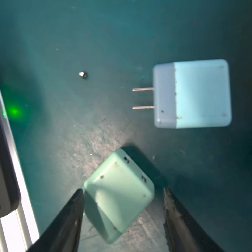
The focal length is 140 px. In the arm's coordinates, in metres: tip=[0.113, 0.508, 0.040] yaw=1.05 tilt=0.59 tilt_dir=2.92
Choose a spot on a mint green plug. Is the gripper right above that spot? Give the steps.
Mint green plug: at (118, 194)
Going straight down, the gripper lands at: (127, 202)
Error right in the image ≈ -0.005 m
Error up in the image ≈ 0.005 m
Image right, in the arm's axes = (cos(yaw), sin(yaw)) = (cos(1.05), sin(1.05)) = (0.498, 0.867)
Image up, in the arm's axes = (-sin(yaw), cos(yaw)) = (-0.867, 0.498)
Move = error right * image right + error up * image up = -0.005 * (0.498, 0.867) + 0.005 * (-0.867, 0.498) = (-0.007, -0.002) m
Goal = tip + move = (0.113, 0.508) + (-0.007, -0.002) = (0.106, 0.506) m
Length of the move = sqrt((-0.007)^2 + (-0.002)^2) = 0.007 m
Lined up (within 0.02 m)? 0.007 < 0.02, so yes
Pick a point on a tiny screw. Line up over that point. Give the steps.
Tiny screw: at (83, 74)
Going straight down, the gripper lands at: (127, 202)
Error right in the image ≈ -0.046 m
Error up in the image ≈ 0.094 m
Image right, in the arm's axes = (cos(yaw), sin(yaw)) = (cos(1.05), sin(1.05)) = (0.498, 0.867)
Image up, in the arm's axes = (-sin(yaw), cos(yaw)) = (-0.867, 0.498)
Move = error right * image right + error up * image up = -0.046 * (0.498, 0.867) + 0.094 * (-0.867, 0.498) = (-0.104, 0.007) m
Goal = tip + move = (0.113, 0.508) + (-0.104, 0.007) = (0.009, 0.515) m
Length of the move = sqrt((-0.104)^2 + 0.007^2) = 0.104 m
Lined up before moving (within 0.02 m)? 0.104 >= 0.02, so no
